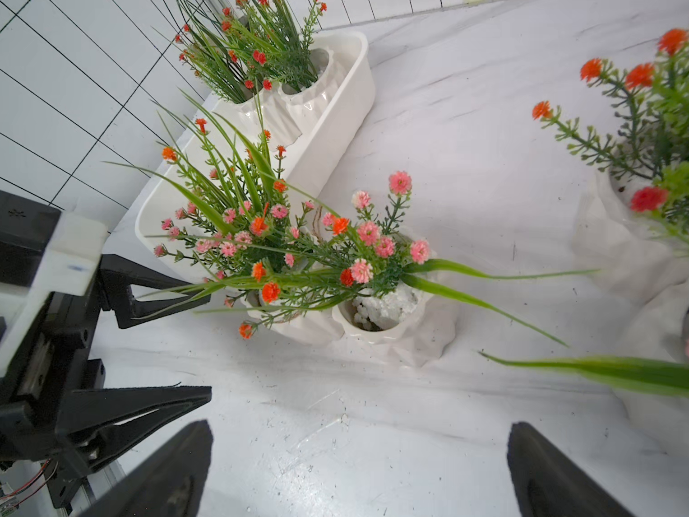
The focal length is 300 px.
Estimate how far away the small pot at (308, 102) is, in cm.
35.5
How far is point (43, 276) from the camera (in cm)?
14.8
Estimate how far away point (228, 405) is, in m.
0.323
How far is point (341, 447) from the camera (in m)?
0.257
